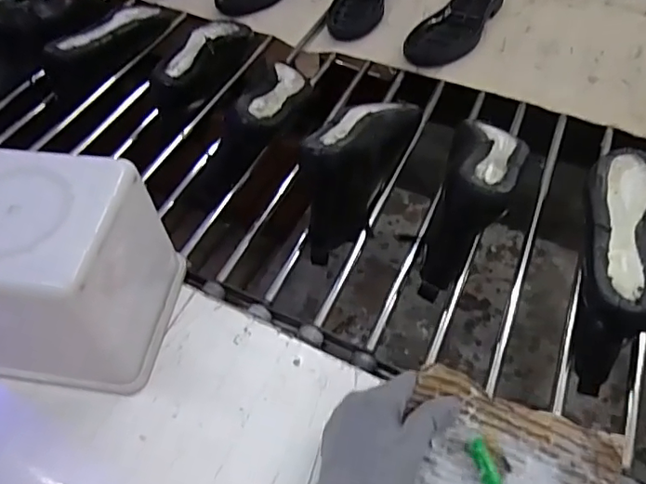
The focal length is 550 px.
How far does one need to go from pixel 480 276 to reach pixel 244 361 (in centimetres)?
40.6

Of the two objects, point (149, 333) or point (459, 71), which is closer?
point (149, 333)

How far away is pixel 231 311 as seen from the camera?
52.3cm

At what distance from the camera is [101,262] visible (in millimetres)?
397

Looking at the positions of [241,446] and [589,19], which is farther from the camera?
[589,19]

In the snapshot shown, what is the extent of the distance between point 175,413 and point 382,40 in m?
0.623

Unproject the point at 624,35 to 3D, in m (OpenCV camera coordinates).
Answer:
(0.448, -0.309, 0.809)

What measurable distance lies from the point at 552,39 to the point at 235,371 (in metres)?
0.678

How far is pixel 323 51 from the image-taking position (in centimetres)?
82.7

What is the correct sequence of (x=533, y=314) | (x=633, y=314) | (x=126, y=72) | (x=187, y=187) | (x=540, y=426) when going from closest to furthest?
(x=540, y=426), (x=633, y=314), (x=187, y=187), (x=533, y=314), (x=126, y=72)

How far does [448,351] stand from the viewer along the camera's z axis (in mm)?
708

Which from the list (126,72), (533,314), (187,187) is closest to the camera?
(187,187)

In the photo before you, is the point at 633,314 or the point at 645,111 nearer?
the point at 633,314

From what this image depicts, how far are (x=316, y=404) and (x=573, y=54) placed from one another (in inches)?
25.33

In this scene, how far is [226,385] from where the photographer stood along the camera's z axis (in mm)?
481

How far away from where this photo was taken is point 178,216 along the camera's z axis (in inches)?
24.57

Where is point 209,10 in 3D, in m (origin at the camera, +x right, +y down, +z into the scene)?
(-0.199, -0.404, 0.921)

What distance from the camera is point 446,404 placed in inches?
17.19

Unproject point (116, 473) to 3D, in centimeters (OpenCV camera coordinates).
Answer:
(-16.4, 18.2, 44.4)

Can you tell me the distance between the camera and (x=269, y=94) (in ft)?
2.119

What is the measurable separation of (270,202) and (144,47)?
0.398 metres

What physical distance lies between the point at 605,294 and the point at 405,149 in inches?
11.51

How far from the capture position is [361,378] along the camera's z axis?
0.490 metres
